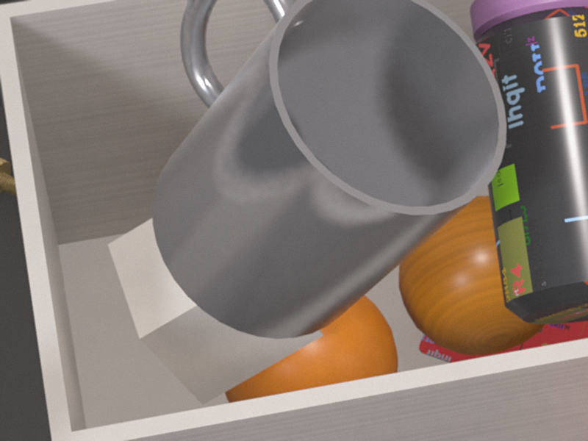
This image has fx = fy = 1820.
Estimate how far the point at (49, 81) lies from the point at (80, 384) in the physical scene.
14.5 centimetres
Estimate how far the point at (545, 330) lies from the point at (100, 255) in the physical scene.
21.0 centimetres
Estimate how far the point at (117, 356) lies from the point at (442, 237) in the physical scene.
16.1 centimetres
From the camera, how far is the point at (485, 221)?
77.7 centimetres
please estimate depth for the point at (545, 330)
83.0 centimetres
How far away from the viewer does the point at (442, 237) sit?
77.8 centimetres
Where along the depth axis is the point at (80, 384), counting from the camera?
81.7 centimetres
